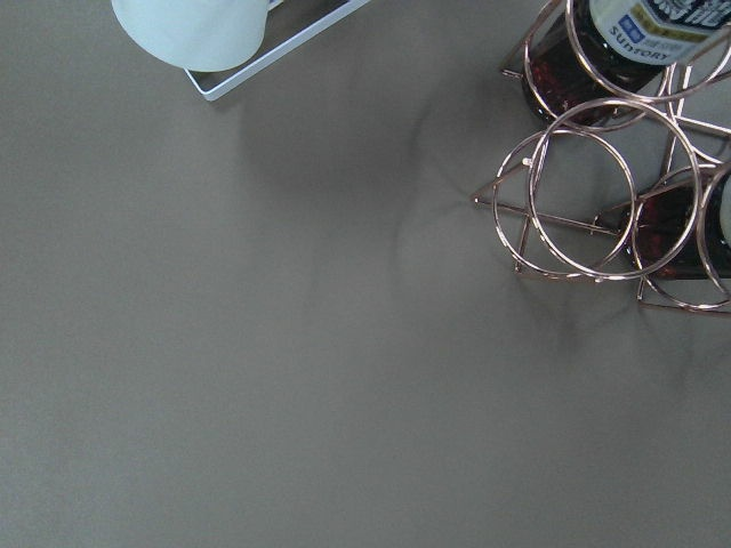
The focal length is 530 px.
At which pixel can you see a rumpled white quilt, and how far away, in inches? This photo doesn't show any rumpled white quilt.
Tell me the distance from the viewpoint to the bottle near x=663, y=24. 10.0 in
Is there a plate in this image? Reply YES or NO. NO
